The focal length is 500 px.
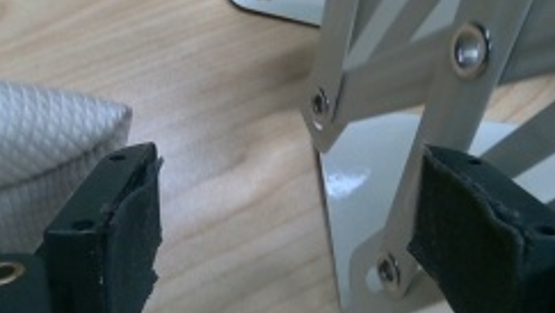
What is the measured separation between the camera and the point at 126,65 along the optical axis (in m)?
0.179

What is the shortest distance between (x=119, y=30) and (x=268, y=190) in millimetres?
84

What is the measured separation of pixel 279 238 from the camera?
0.545 ft

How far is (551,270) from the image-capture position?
0.071 meters

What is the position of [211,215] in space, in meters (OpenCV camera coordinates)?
(-0.022, 0.020, 0.162)

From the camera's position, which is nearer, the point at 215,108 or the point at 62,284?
the point at 62,284

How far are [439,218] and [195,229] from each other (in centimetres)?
8.7

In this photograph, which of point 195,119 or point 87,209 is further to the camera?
point 195,119

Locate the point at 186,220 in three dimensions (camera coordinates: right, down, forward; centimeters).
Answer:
(-3.0, 2.1, 15.9)

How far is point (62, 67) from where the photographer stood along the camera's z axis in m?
0.170

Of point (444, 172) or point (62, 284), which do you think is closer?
point (62, 284)

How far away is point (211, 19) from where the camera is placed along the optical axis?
0.662ft

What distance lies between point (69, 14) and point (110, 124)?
0.084 metres

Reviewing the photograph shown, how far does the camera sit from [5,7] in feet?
0.570

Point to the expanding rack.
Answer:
(464, 51)

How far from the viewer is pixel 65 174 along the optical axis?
0.413ft

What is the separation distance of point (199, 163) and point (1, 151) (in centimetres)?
7.3

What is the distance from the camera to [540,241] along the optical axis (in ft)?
0.230
